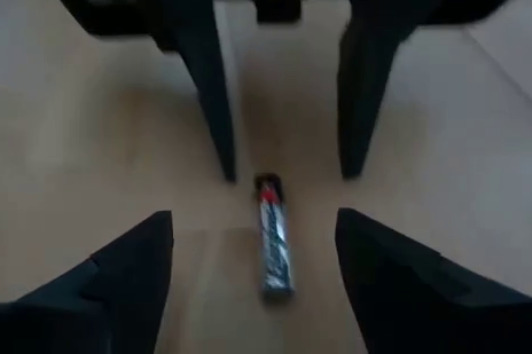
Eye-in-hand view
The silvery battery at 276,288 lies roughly 2.0 cm from the fingertips.
